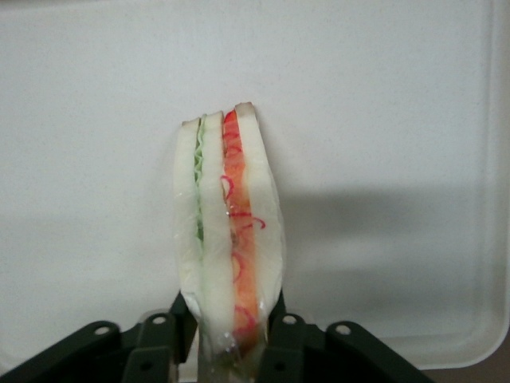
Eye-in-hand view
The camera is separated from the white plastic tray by 7.8 inches.
